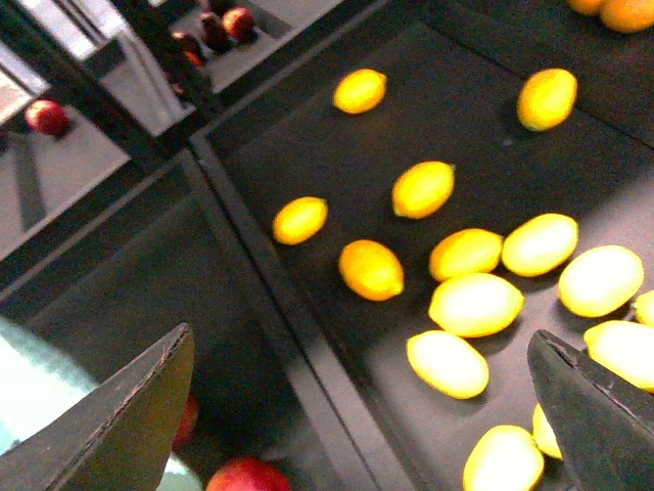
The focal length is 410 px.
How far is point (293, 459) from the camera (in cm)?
43.7
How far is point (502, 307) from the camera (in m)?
0.402
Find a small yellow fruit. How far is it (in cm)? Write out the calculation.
Pixel: (371, 270)
Opposite edges: (339, 270), (402, 270)
Apparent span = 402 - 339 = 63 px
Real span ~ 7.7 cm
Distance from the camera = focal length * real span / apparent span = 410 * 7.7 / 63 = 50.1 cm
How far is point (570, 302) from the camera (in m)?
0.391
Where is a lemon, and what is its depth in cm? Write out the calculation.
Pixel: (444, 360)
Opposite edges: (407, 343), (486, 382)
Apparent span = sqrt((486 - 407)**2 + (382 - 343)**2) = 88 px
Real span ~ 8.5 cm
Distance from the camera = focal length * real span / apparent span = 410 * 8.5 / 88 = 39.6 cm
